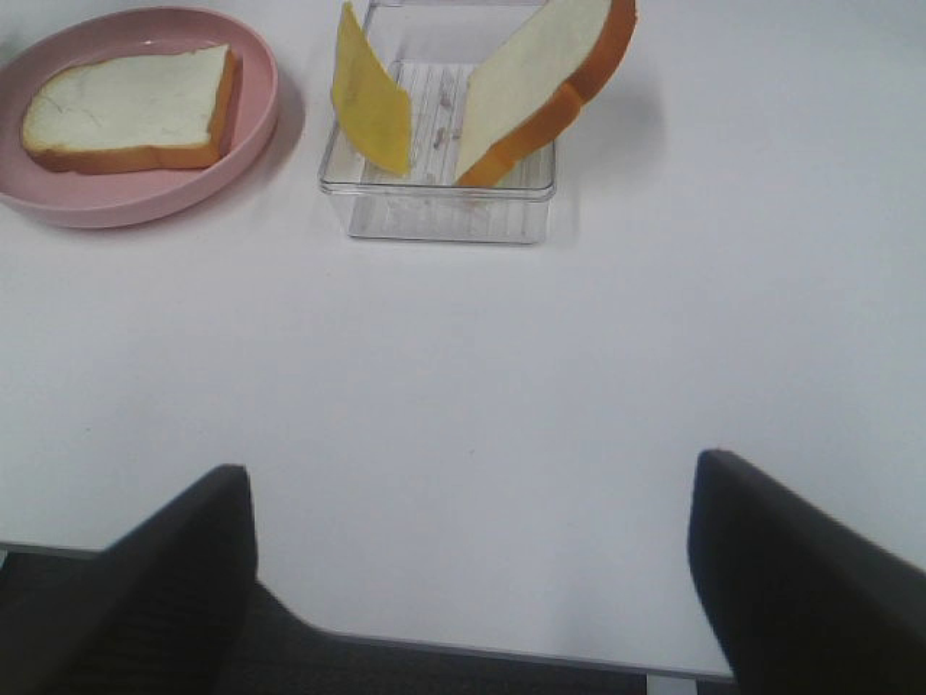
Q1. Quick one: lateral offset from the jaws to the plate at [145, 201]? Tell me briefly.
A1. Looks like 0.181 metres to the left.

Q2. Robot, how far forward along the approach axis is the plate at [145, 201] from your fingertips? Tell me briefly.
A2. Around 0.329 metres forward.

